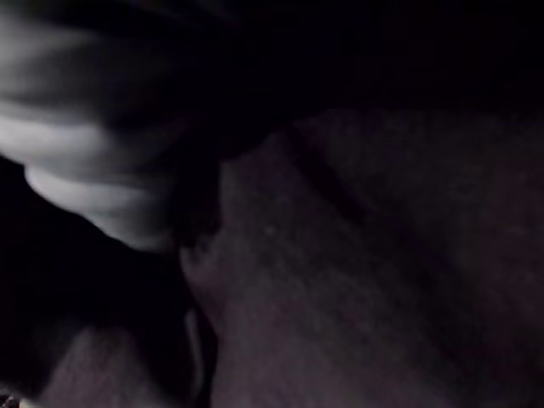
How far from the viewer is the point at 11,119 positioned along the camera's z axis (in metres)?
0.049

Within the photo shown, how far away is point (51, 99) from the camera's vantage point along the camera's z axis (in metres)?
0.046

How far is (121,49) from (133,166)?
0.023 metres

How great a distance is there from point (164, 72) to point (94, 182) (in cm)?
2.9

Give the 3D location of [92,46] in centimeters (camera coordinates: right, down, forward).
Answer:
(-2.7, -2.7, 4.1)

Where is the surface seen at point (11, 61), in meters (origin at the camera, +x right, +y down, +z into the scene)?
(-0.039, -0.024, 0.040)

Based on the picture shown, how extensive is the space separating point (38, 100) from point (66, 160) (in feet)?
0.038

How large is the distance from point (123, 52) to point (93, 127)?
1.6cm

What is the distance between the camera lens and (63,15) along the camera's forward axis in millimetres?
37

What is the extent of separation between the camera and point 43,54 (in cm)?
4.0

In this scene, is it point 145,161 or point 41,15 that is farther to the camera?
point 145,161

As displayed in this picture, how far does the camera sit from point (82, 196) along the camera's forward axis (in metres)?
0.061

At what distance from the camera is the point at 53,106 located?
0.047m

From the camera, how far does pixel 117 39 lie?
4.2cm

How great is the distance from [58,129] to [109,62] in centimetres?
1.7

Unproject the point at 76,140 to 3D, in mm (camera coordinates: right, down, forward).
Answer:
(-37, -15, 52)

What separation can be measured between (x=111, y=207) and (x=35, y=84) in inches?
1.11

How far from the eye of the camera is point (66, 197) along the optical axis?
61 millimetres

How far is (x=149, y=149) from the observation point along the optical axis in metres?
0.059
